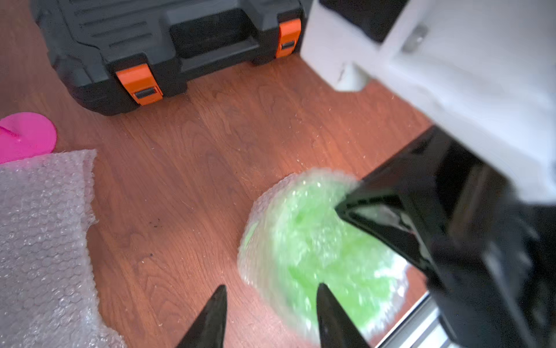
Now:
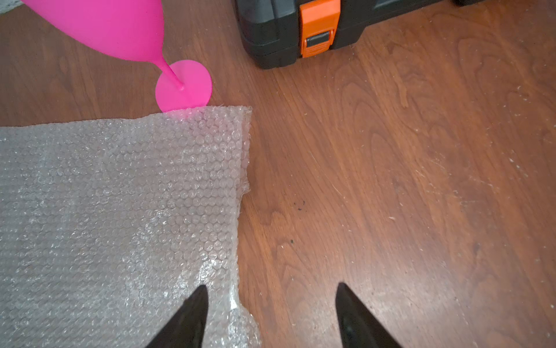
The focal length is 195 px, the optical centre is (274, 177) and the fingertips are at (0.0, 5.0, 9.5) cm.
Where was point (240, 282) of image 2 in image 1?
[102, 305]
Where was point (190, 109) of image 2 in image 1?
[28, 158]
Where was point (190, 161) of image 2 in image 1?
[32, 207]
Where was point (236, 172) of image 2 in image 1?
[80, 208]
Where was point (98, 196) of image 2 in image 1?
out of view
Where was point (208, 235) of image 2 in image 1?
[63, 273]
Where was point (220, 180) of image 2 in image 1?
[67, 218]
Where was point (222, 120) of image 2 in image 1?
[63, 165]
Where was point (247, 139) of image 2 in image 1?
[91, 178]
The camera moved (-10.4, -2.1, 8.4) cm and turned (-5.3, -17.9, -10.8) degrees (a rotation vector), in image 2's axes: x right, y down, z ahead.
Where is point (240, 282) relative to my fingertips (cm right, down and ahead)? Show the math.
Match in image 1: (102, 305)
Lens distortion: small
Without the rotation = (102, 305) rotated by (5.3, 17.9, 10.8) degrees = (180, 238)
Parallax in x = 180 - 240 = -60 px
Pixels from centre = 180 - 274 = -94 px
Depth = (focal length · move right - pixels from centre · move ahead) / parallax = (195 · (-10.4) - (-94) · 8.4) / (-60) = (-2028 - (-789.6)) / (-60) = -1238.4 / (-60) = 20.6 cm
Right of the camera ≈ -3.6 cm
Down from the camera ≈ 10.3 cm
Offset = (right, down, depth) - fingertips = (-3.6, 10.3, 20.6) - (0.0, 5.0, 9.5) = (-3.6, 5.3, 11.1) cm
Is that point where the fingertips would close? no
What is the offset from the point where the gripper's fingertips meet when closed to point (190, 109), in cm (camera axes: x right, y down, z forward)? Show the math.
Match in image 1: (28, 158)
Lens distortion: small
Without the rotation = (28, 158) rotated by (5.3, 17.9, 10.8) degrees = (148, 116)
Parallax in x = 148 - 190 = -42 px
Pixels from centre = 148 - 274 = -126 px
Depth = (focal length · move right - pixels from centre · move ahead) / parallax = (195 · (-10.4) - (-126) · 8.4) / (-42) = (-2028 - (-1058.4)) / (-42) = -969.6 / (-42) = 23.1 cm
Right of the camera ≈ -10.0 cm
Down from the camera ≈ -7.6 cm
Offset = (right, down, depth) - fingertips = (-10.0, -7.6, 23.1) - (0.0, 5.0, 9.5) = (-10.0, -12.6, 13.6) cm
Is that point where the fingertips would close? no
